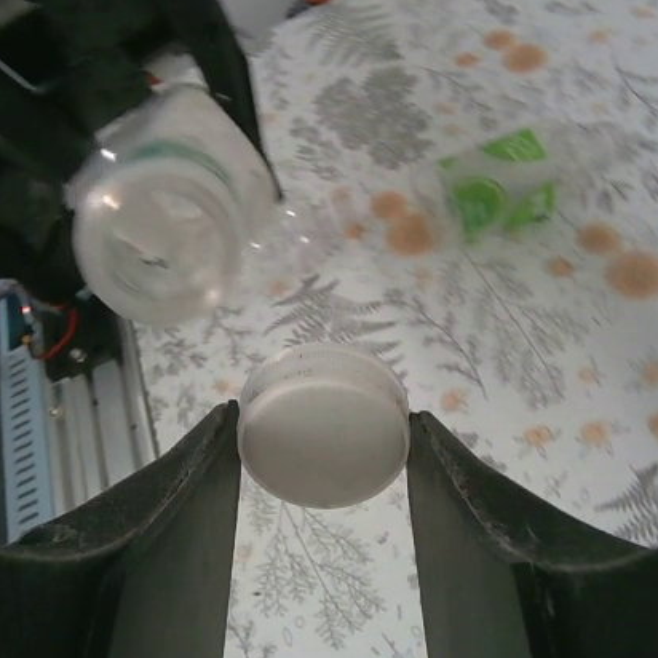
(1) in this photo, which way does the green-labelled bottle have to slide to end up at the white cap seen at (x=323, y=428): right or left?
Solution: left
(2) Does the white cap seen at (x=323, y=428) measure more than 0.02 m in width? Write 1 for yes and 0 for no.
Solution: 1
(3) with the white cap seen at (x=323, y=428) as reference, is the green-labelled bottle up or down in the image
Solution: up
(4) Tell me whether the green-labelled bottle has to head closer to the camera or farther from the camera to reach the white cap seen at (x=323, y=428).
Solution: closer
